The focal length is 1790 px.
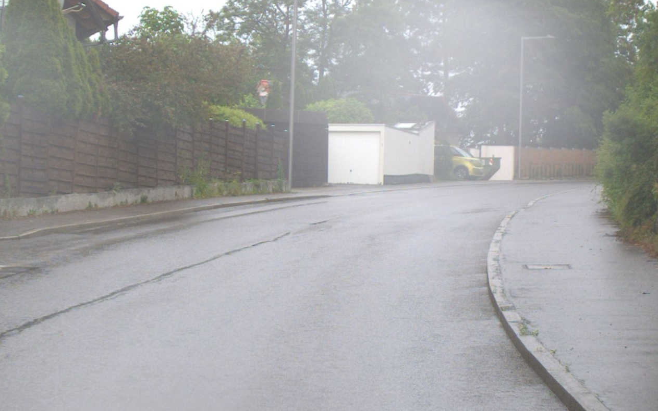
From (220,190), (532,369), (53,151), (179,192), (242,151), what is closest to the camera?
(532,369)

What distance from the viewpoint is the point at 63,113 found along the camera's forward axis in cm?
3614

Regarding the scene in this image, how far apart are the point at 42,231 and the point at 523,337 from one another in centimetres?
1551

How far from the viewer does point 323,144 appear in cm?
7008

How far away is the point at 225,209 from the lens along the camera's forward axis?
43014 millimetres

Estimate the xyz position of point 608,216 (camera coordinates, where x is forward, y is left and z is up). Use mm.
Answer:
(37180, -5771, -238)

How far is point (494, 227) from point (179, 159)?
13691 mm

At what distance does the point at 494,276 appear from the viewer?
22303 mm

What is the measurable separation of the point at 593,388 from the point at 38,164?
80.0ft

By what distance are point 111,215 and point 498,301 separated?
60.0 feet

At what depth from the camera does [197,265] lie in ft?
77.4

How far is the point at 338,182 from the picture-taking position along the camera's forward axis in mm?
70121

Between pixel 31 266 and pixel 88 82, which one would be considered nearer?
pixel 31 266

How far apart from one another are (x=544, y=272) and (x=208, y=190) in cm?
2769

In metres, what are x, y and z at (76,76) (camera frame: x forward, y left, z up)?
(36.34, 5.16, 2.62)

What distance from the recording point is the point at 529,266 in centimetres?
2266

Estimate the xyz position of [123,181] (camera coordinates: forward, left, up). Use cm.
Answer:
(4098, 473, 56)

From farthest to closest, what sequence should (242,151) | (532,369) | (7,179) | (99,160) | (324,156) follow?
(324,156) → (242,151) → (99,160) → (7,179) → (532,369)

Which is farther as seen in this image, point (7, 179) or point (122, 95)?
point (122, 95)

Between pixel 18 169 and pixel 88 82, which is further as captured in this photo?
pixel 88 82

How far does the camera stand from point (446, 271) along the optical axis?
2313 cm

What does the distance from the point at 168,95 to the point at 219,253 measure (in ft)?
58.0

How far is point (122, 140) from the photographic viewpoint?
40.7 metres
